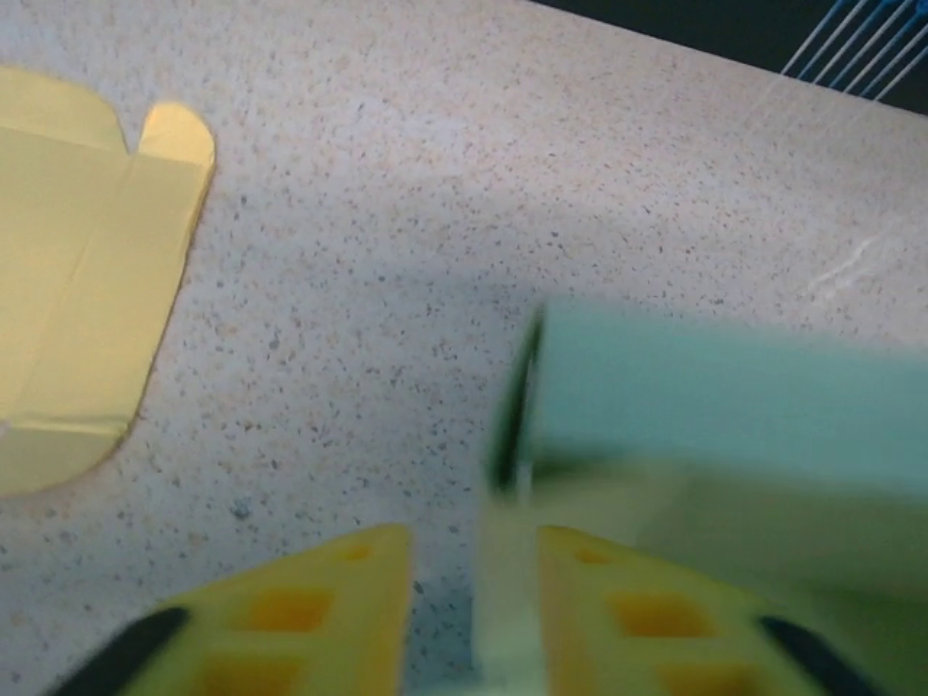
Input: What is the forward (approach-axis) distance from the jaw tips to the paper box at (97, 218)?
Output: 18.0 centimetres.
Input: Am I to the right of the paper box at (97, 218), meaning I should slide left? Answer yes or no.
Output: Yes.
